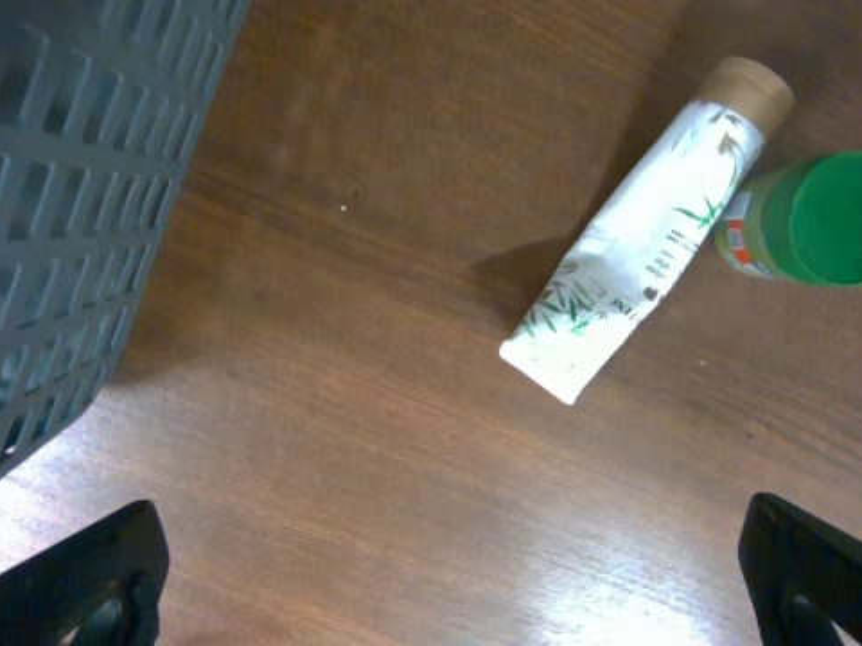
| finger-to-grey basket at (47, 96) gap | 18 cm. |
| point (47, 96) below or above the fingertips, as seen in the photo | Above. |
